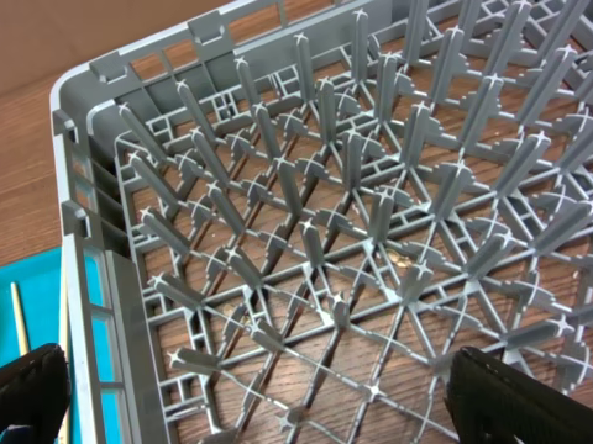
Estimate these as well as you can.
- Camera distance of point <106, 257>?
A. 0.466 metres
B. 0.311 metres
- B
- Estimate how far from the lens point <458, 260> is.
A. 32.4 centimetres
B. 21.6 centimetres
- A
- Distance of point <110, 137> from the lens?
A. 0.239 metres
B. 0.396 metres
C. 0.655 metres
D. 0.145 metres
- B
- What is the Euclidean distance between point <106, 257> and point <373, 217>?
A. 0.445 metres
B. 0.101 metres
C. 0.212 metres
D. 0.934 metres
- C
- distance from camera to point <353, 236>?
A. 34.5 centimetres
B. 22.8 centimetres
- A
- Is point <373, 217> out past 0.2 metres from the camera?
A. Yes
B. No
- A
